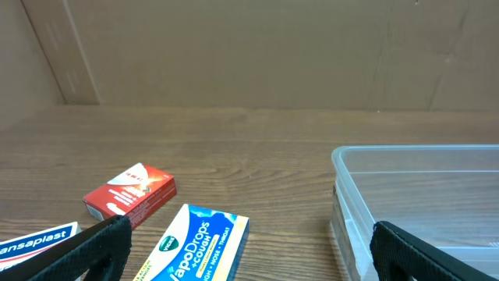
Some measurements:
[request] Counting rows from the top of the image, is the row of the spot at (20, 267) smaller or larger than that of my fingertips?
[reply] Larger
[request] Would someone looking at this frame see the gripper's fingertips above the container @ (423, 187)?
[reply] No
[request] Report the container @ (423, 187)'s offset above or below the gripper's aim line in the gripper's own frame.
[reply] 12.4 cm down
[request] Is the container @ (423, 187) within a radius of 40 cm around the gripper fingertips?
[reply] Yes
